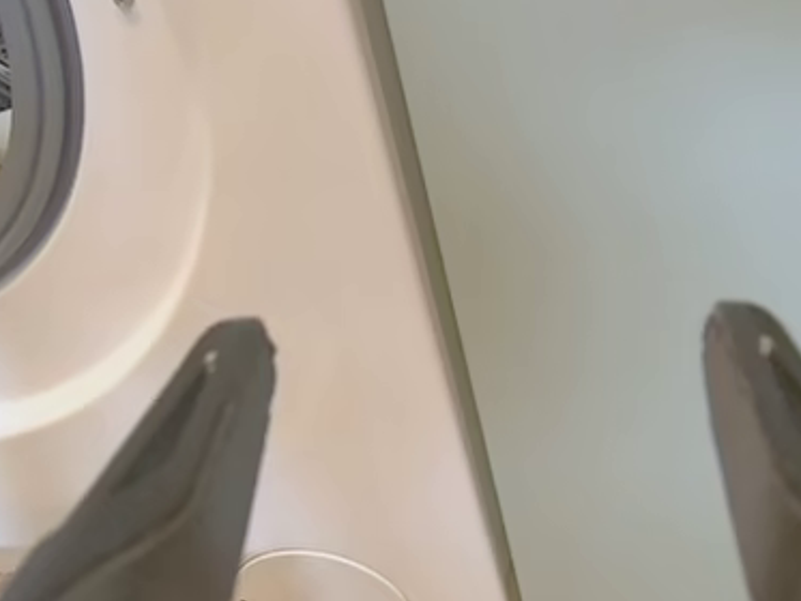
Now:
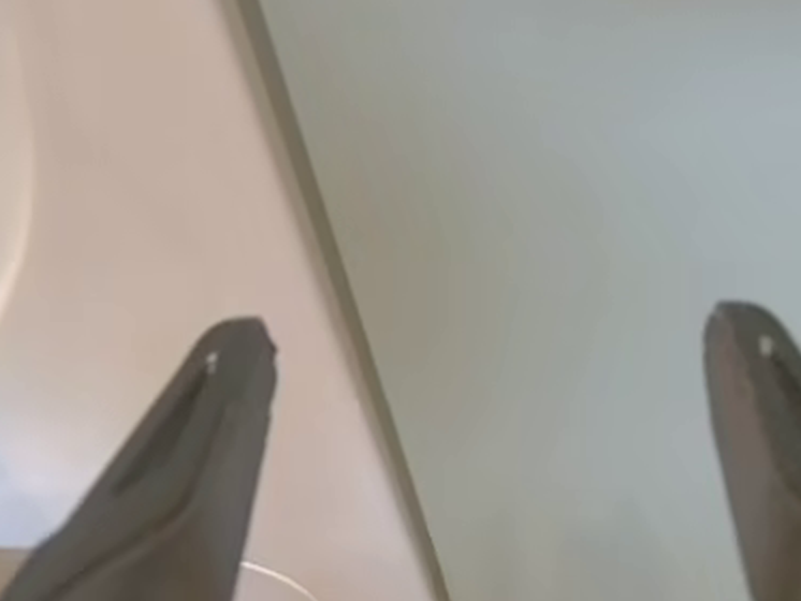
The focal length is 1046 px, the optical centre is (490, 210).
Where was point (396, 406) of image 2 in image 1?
[483, 409]
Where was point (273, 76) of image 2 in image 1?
[404, 130]
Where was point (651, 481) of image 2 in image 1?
[696, 478]
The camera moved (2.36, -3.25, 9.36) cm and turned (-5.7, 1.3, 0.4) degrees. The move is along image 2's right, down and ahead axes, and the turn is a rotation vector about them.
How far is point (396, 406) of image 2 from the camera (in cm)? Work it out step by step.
Same point in image 1: (483, 409)
Lens distortion: small
Without the rotation = (483, 409) rotated by (5.7, -1.3, -0.4) degrees = (461, 303)
Parallax in y = 303 - 406 = -103 px
Pixels from centre = 303 - 210 = 93 px
Depth = (focal length × move down - pixels from centre × move ahead) / parallax = (1046 × (-3.25) - 93 × 9.36) / (-103) = (-3399.5 - 870.48) / (-103) = -4269.98 / (-103) = 41.5 cm
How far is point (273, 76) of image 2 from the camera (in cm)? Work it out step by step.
Same point in image 1: (404, 130)
Lens distortion: small
Without the rotation = (404, 130) rotated by (5.7, -1.3, -0.4) degrees = (378, 25)
Parallax in x = 378 - 273 = 105 px
Pixels from centre = 378 - 490 = -112 px
Depth = (focal length × move right - pixels from centre × move ahead) / parallax = (1046 × 2.36 - (-112) × 9.36) / 105 = (2468.56 - (-1048.32)) / 105 = 3516.88 / 105 = 33.5 cm
